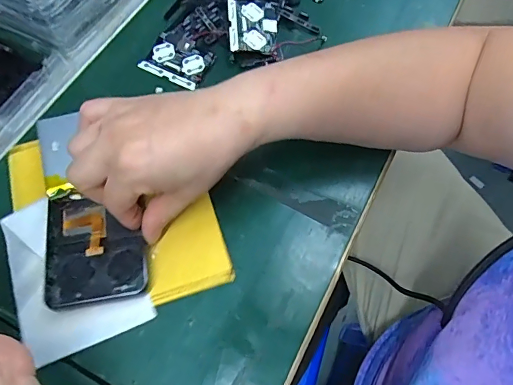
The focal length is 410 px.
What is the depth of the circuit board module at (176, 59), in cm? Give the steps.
Endpoints: (152, 48), (205, 74)
Actual size ≈ 5.8 cm
Size in pixels = √((205 − 152)² + (74 − 48)²) = 59 px
Distance = focal length × actual size ÷ size in pixels = 410 × 5.8 ÷ 59 = 40.3 cm
